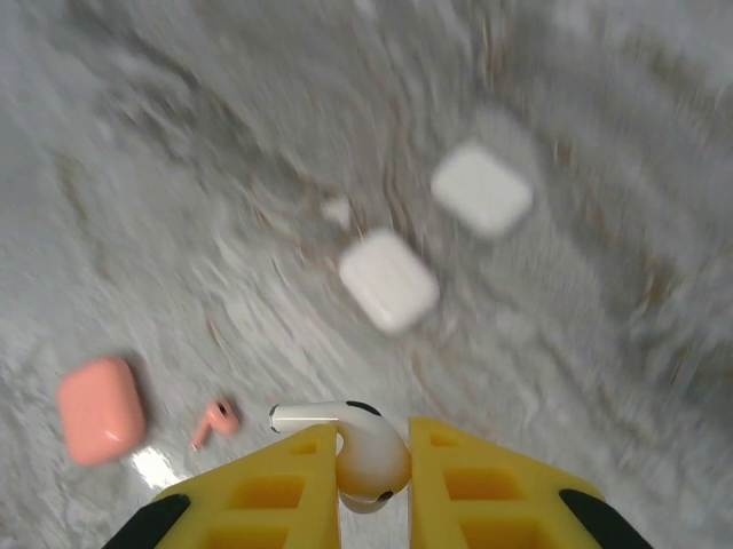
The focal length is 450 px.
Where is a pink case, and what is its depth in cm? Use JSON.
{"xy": [103, 420], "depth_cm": 25.8}
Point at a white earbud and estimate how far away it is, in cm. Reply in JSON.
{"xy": [372, 460], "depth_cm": 8.3}
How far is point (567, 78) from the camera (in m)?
0.307
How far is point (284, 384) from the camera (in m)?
0.270
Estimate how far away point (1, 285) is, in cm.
31.5
